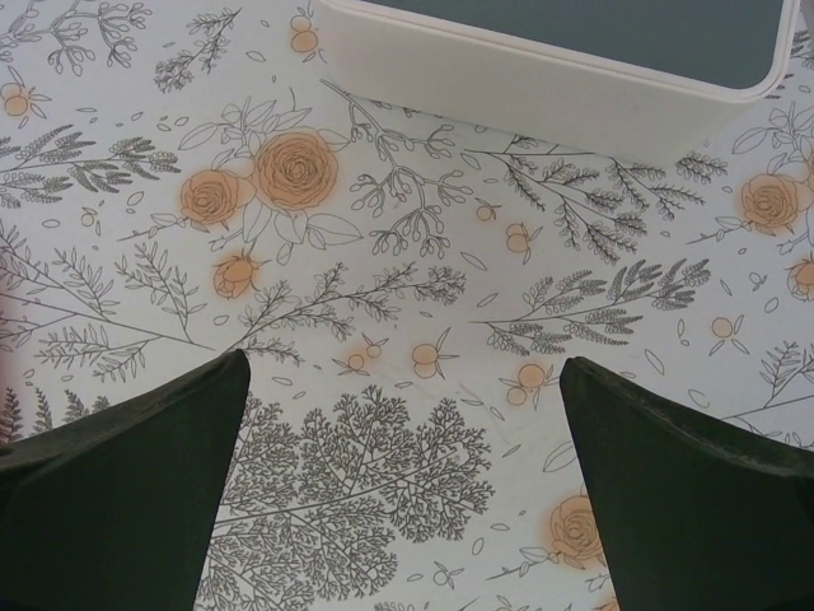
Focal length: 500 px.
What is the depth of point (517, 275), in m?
0.227
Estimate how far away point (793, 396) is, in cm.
22.1
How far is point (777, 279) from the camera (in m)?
0.229
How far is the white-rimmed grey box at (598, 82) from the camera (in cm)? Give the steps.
True size ≈ 17.1 cm
Edges: (344, 82), (779, 82)
Size in pixels = 779 - 344 = 435 px
Depth = focal length · true size / size in pixels = 500 · 17.1 / 435 = 19.7 cm
